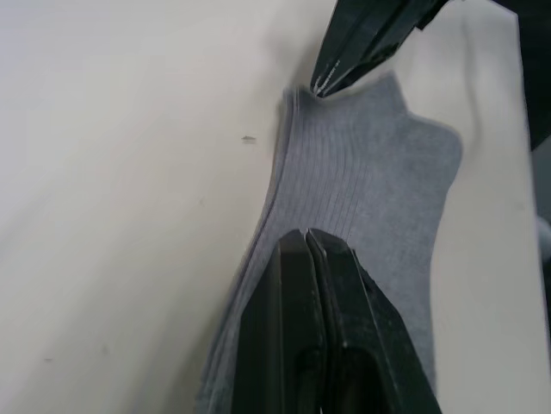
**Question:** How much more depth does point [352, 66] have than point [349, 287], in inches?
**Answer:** It's 2.5 inches farther away.

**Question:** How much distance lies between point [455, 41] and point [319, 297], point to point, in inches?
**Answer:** About 12.2 inches apart.

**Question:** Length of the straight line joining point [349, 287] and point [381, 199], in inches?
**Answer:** My estimate is 3.2 inches.

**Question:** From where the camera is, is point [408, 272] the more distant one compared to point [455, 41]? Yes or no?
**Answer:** no

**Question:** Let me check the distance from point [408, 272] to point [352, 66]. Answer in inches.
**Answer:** Straight line: 3.2 inches.

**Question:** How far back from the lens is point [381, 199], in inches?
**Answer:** Roughly 5.5 inches from the viewpoint.

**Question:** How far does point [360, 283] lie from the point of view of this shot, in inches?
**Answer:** Depth: 2.7 inches.

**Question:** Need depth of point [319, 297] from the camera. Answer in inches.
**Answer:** Approximately 2.6 inches.

